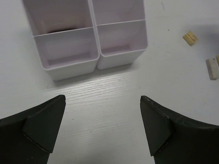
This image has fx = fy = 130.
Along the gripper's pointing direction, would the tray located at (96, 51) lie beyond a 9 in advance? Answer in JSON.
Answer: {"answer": false}
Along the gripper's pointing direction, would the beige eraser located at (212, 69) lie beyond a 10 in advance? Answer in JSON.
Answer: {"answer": false}
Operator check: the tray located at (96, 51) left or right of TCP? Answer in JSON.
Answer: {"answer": "left"}
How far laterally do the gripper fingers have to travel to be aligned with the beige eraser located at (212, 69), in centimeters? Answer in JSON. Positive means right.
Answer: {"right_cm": 27.7}
